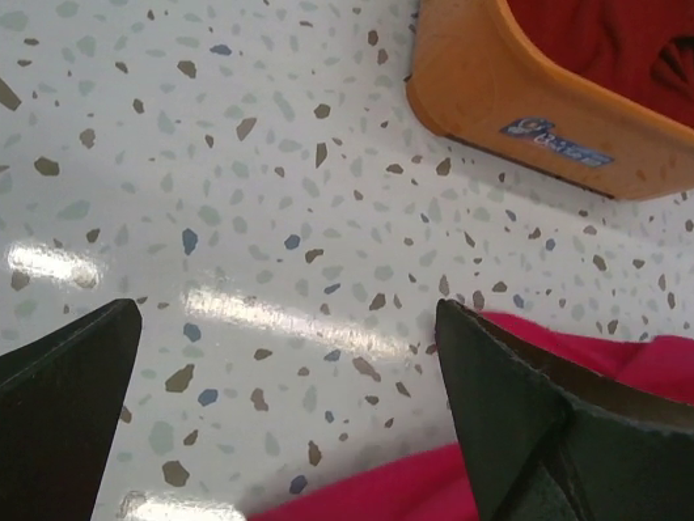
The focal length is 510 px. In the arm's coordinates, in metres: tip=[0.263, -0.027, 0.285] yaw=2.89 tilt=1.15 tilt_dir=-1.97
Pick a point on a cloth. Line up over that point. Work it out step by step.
Cloth: pixel (419, 494)
Spot straight below the gripper: (183, 348)
Offset right in the picture ≈ 0.164 m
Offset up in the picture ≈ -0.101 m
Picture right, in the arm's axes = (cos(yaw), sin(yaw)) = (cos(2.89), sin(2.89)) = (-0.969, 0.249)
Picture up, in the arm's axes = (-sin(yaw), cos(yaw)) = (-0.249, -0.969)
Move = offset right × picture right + offset up × picture up = 0.164 × (-0.969, 0.249) + (-0.101) × (-0.249, -0.969) = (-0.134, 0.139) m
Goal = tip + move = (0.263, -0.027) + (-0.134, 0.139) = (0.129, 0.112) m
Distance to move = √((-0.134)² + 0.139²) = 0.193 m
Lined up to begin with (within 0.02 m)? 0.193 ≥ 0.02, so no
